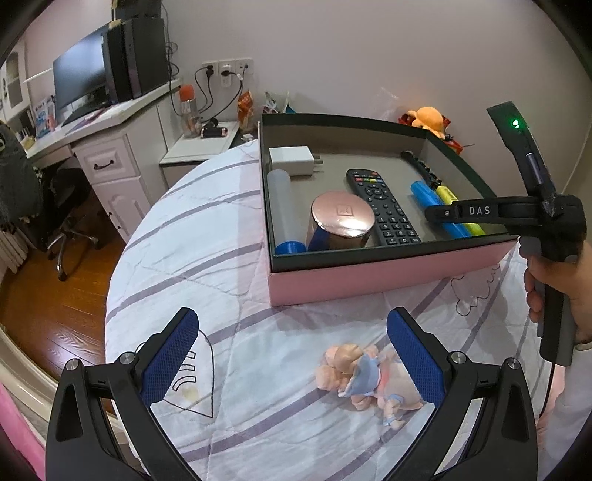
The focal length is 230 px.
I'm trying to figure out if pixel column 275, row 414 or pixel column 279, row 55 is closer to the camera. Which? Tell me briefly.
Closer: pixel column 275, row 414
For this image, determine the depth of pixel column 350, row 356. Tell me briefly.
Roughly 11 centimeters.
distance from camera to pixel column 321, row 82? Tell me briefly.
It's about 88 centimeters away.
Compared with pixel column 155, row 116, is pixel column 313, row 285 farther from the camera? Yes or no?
No.
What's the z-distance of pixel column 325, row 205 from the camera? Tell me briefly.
Pixel column 325, row 205 sits about 16 centimeters away.
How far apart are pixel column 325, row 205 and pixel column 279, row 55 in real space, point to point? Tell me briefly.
Around 105 centimeters, point to point.
